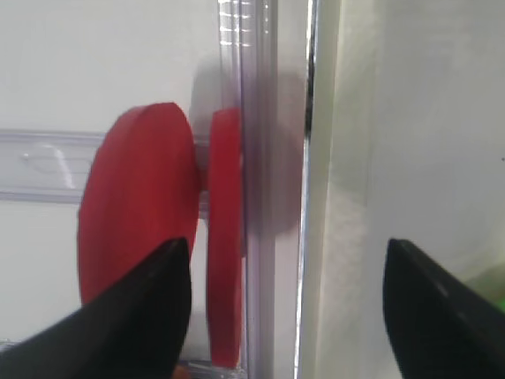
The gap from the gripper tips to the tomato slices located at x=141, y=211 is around 4 cm.
